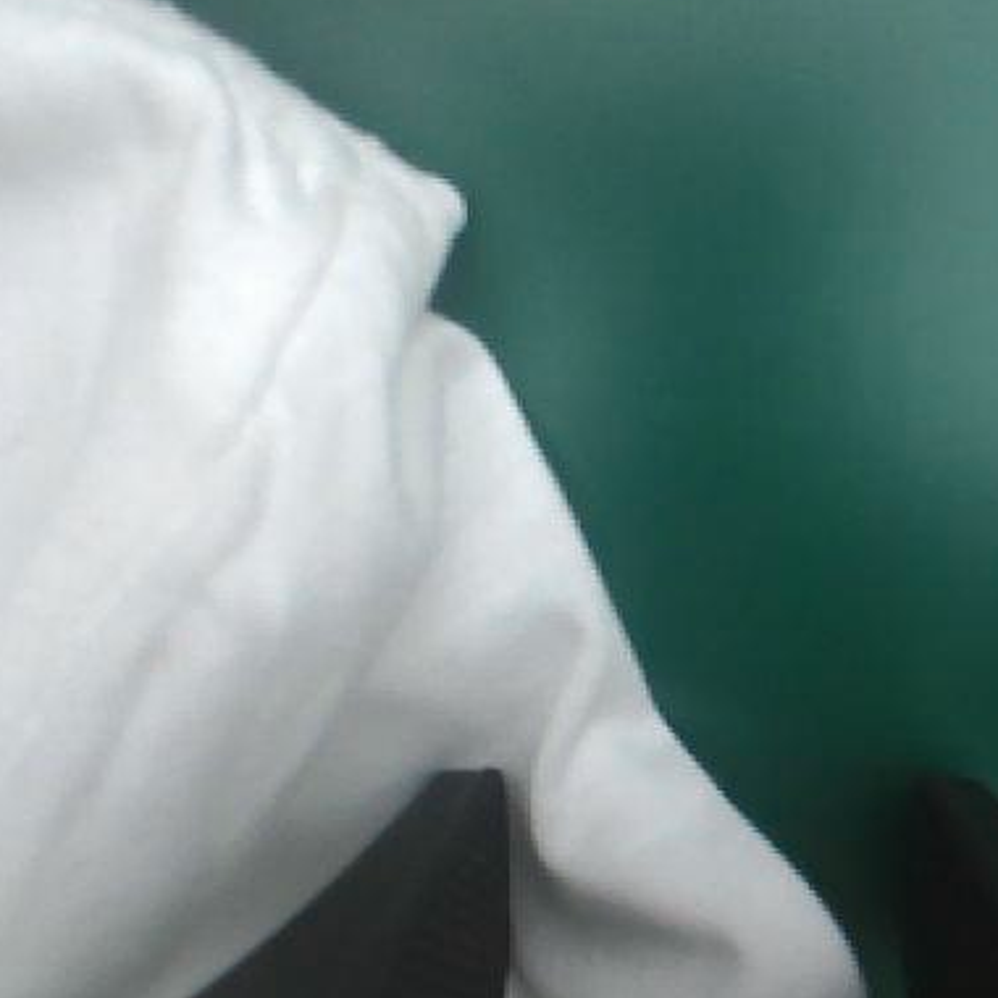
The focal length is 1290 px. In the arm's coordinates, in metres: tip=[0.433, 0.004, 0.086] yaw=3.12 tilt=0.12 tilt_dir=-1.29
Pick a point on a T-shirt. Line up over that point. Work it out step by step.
T-shirt: at (697, 931)
Where the gripper would land: (707, 866)
Offset right in the picture ≈ -0.001 m
Offset up in the picture ≈ -0.006 m
Picture right, in the arm's axes = (cos(yaw), sin(yaw)) = (cos(3.12), sin(3.12)) = (-1.000, 0.022)
Picture up, in the arm's axes = (-sin(yaw), cos(yaw)) = (-0.022, -1.000)
Move = offset right × picture right + offset up × picture up = -0.001 × (-1.000, 0.022) + (-0.006) × (-0.022, -1.000) = (0.001, 0.006) m
Goal = tip + move = (0.433, 0.004) + (0.001, 0.006) = (0.434, 0.010) m
Distance to move = √(0.001² + 0.006²) = 0.006 m
Lined up already (within 0.02 m)? 0.006 < 0.02, so yes
